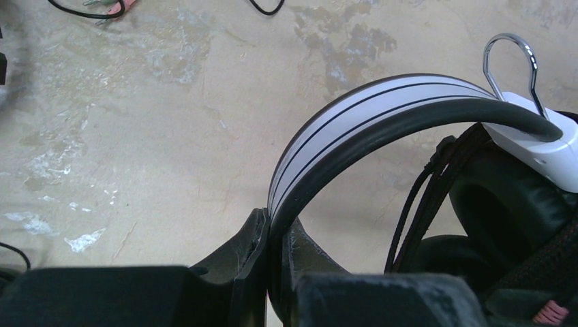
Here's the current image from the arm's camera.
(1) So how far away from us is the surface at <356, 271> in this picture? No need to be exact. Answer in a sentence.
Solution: From the look of it, the surface at <356, 271> is 32 cm from the camera.
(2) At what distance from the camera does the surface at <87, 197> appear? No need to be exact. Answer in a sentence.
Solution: Seen from the camera, the surface at <87, 197> lies at a depth of 26 cm.
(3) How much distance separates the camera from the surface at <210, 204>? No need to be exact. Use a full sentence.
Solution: The distance from the camera to the surface at <210, 204> comes out to 28 cm.
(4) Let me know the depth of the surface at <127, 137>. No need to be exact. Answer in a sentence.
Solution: From the look of it, the surface at <127, 137> is 27 cm from the camera.
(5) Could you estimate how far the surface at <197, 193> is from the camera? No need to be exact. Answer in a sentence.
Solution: The distance between the lens and the surface at <197, 193> is 28 cm.
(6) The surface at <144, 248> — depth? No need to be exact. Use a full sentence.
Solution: The distance from the camera to the surface at <144, 248> comes out to 27 cm.
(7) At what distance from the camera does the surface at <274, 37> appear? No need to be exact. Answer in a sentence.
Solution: From where the picture was taken, the surface at <274, 37> is about 31 cm away.
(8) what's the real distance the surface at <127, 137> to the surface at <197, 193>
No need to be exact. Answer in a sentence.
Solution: The segment joining the surface at <127, 137> and the surface at <197, 193> has a length of 8 cm.
